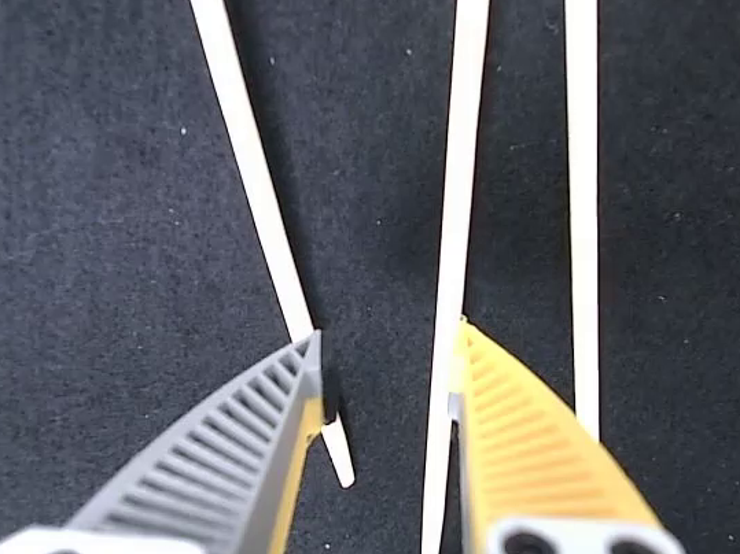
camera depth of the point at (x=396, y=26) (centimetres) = 12.1
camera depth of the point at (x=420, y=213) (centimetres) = 13.7
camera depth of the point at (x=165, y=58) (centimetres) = 12.4
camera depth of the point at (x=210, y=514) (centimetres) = 8.4
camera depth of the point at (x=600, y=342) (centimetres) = 15.0
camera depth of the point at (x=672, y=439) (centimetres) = 16.1
